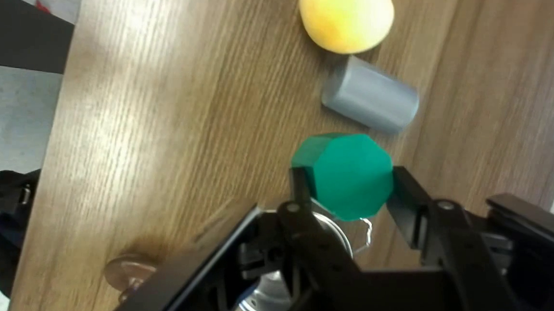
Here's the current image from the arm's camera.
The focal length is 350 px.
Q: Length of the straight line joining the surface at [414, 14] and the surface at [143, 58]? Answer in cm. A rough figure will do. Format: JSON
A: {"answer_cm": 22}
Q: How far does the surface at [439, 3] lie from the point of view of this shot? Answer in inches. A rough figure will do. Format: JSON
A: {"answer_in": 12}
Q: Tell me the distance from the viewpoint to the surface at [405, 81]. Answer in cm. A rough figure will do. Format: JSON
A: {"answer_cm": 30}
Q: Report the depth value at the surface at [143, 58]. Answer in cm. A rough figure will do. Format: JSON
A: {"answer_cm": 27}
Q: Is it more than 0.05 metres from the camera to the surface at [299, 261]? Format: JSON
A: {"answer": true}
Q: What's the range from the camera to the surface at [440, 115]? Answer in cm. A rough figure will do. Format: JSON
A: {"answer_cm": 31}
